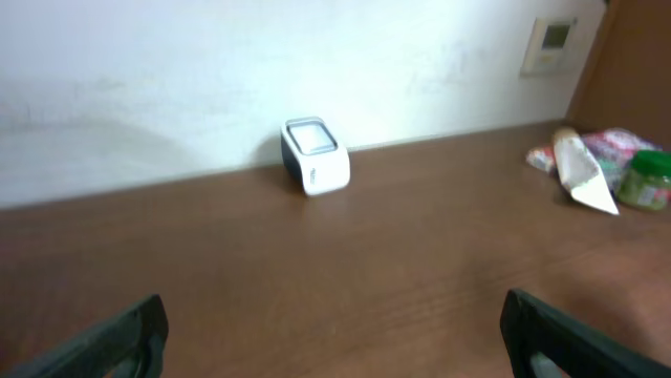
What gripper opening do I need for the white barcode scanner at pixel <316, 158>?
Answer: 11.7 cm.
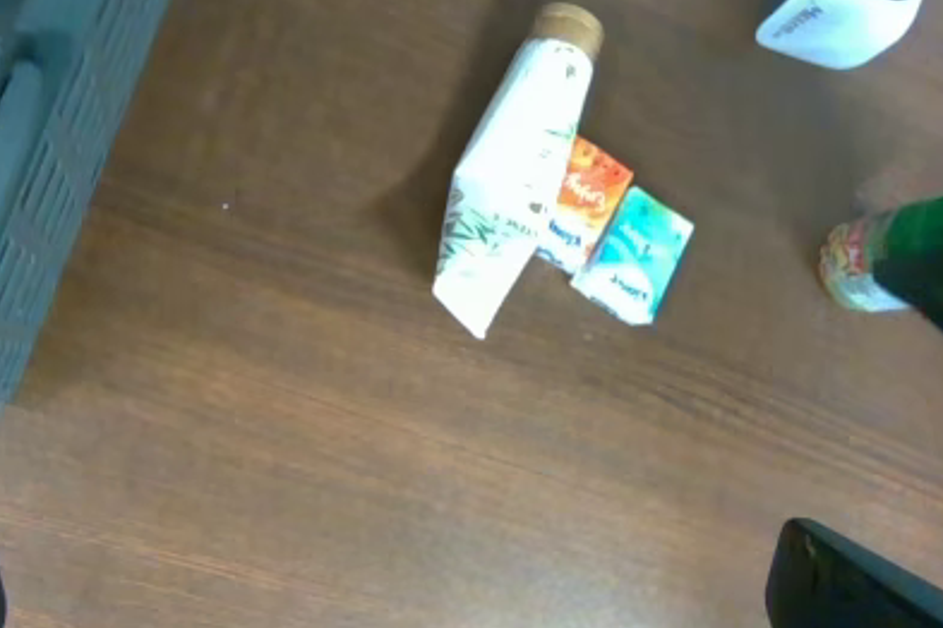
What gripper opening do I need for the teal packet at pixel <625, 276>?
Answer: 5.2 cm.
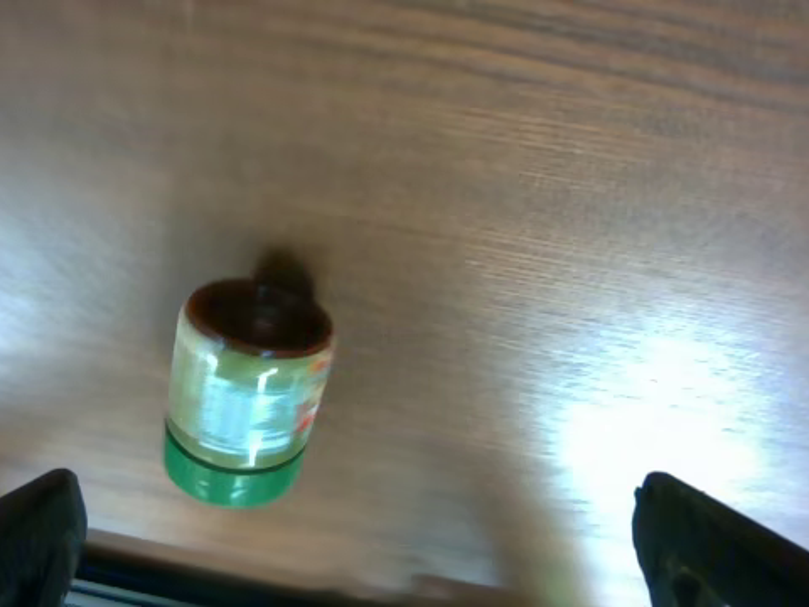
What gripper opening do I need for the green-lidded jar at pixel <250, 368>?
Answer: 6.0 cm.
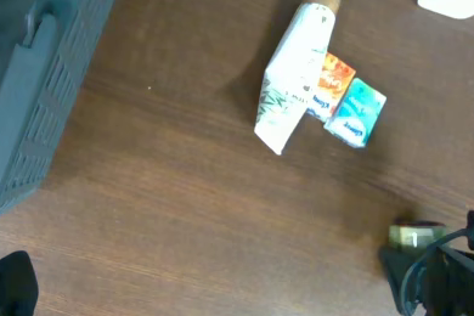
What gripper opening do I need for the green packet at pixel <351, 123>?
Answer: 5.0 cm.
